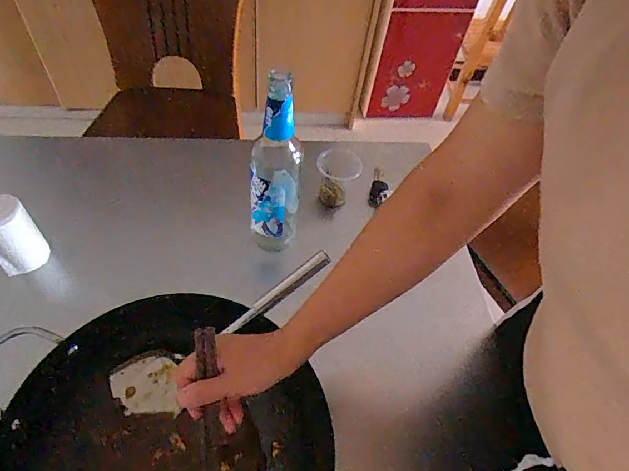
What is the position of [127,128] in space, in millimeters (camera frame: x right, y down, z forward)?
(-510, -293, 1115)

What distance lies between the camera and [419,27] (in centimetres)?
154.9

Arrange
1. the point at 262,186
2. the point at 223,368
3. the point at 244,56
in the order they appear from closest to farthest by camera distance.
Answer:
the point at 223,368 < the point at 262,186 < the point at 244,56

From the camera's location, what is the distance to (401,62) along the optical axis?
5.332 ft

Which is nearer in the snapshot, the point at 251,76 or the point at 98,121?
the point at 98,121

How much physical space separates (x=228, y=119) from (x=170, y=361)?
41.03 inches

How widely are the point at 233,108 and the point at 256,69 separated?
146 mm

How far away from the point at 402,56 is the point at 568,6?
22.95 inches

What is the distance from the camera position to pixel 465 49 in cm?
160.4

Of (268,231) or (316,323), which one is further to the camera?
(268,231)

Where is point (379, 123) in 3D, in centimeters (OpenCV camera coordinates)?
(26.6, -46.6, 179.6)

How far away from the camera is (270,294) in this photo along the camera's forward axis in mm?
496

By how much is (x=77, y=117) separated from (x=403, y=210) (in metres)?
1.691

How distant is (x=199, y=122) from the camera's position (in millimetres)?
1334

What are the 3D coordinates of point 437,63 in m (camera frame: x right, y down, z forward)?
(0.474, -0.669, 1.694)

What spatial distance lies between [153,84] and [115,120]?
147 millimetres

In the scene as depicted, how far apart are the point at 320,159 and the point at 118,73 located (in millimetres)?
730

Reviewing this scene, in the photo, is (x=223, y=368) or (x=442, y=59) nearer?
(x=223, y=368)

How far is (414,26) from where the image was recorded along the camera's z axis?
1536 millimetres

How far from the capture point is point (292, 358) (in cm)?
38.4

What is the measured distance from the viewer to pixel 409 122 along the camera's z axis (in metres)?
1.828

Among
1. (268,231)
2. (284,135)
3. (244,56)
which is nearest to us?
(284,135)

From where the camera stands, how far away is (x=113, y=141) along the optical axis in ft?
2.331
